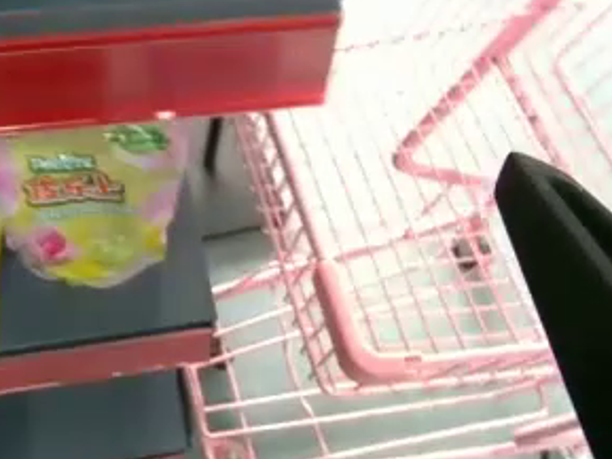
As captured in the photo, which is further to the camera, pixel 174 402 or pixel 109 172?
pixel 174 402

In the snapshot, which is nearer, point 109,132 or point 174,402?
point 109,132

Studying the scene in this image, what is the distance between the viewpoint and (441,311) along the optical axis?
132.2 centimetres

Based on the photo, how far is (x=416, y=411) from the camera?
1209 mm

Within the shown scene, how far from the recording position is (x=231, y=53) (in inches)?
10.58

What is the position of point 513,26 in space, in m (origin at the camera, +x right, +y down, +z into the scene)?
(0.207, -0.210, 0.756)

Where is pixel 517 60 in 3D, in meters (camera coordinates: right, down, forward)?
(0.229, -0.190, 0.825)

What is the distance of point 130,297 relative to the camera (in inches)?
24.92

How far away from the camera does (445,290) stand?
1326 millimetres

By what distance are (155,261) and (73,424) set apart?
0.420 m

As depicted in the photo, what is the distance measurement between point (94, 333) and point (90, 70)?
0.407 metres

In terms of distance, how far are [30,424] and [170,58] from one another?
818mm

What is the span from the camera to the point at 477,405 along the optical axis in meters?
1.247

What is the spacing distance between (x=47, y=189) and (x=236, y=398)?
67.3cm

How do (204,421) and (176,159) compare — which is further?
(204,421)

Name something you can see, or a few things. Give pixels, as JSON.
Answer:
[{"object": "pink wire cart", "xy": [430, 286]}]

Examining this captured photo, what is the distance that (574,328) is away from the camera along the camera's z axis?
11.0 centimetres

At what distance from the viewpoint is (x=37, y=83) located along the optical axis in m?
0.246
